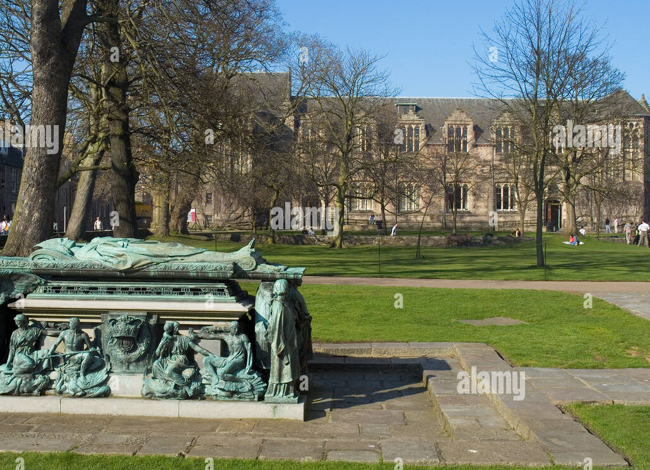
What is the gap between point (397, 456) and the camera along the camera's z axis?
512cm

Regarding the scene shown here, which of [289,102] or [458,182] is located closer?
[289,102]

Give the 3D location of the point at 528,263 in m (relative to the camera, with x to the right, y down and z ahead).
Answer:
(8.40, 1.19, 28.31)

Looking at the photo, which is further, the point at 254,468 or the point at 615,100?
the point at 615,100

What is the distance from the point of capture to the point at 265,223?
64.1 meters

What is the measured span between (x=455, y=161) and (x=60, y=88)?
48.1 meters

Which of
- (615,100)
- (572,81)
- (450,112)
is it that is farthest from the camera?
(450,112)

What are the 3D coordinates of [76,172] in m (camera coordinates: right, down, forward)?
(-7.38, -1.86, 19.94)

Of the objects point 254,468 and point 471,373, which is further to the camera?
point 471,373

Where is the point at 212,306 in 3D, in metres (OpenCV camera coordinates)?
(-1.03, 0.66, 6.18)

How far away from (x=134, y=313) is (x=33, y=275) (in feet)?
3.67

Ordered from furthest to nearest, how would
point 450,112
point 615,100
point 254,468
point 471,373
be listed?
1. point 450,112
2. point 615,100
3. point 471,373
4. point 254,468

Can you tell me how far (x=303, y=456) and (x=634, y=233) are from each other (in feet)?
157

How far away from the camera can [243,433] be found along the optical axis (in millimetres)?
5777

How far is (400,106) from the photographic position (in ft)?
234

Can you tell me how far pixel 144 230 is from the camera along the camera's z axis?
132 feet

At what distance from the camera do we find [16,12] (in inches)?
757

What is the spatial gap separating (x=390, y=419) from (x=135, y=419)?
94.7 inches

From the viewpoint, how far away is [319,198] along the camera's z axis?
43314 mm

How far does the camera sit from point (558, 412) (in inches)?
242

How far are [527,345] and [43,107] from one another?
1012 centimetres

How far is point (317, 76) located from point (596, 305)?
29485 millimetres

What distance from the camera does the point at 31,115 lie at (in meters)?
13.5
